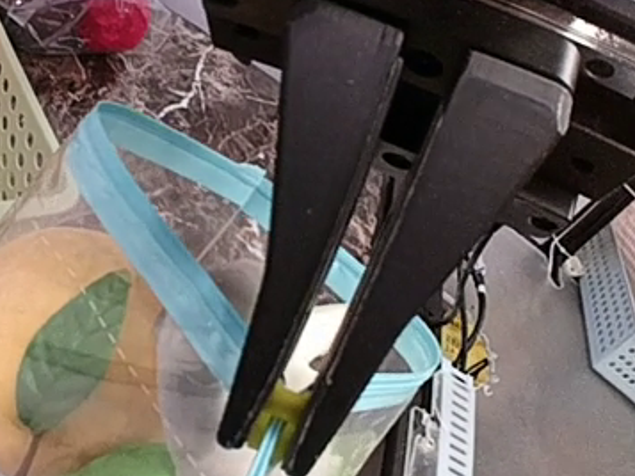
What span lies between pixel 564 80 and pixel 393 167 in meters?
0.066

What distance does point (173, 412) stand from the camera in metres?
0.127

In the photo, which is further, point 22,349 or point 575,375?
point 575,375

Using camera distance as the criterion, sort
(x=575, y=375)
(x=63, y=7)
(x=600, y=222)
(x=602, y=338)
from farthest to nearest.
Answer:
(x=600, y=222)
(x=602, y=338)
(x=575, y=375)
(x=63, y=7)

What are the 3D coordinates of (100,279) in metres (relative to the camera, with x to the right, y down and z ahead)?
(-0.049, 0.010, 0.132)

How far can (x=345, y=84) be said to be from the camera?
0.096 metres

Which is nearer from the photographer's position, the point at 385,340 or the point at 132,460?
the point at 385,340

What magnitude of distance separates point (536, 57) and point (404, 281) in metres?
0.043

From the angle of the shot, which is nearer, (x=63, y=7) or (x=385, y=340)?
(x=385, y=340)

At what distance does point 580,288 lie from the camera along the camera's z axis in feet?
2.674

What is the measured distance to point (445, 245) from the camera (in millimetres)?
96

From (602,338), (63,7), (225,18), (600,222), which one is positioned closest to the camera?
(225,18)

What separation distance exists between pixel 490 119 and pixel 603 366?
694 millimetres

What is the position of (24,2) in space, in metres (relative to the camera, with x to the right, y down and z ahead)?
(-0.208, -0.170, 0.380)

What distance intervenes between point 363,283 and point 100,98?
0.423m

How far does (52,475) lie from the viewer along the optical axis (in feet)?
0.409

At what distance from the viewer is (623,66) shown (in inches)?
4.04

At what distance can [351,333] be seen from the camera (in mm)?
99

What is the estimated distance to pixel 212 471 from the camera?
12.3 cm

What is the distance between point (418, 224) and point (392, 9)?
0.036 meters

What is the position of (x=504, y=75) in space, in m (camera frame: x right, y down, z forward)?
(0.030, -0.025, 0.093)

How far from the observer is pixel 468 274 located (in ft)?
1.965

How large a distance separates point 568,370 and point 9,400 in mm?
644
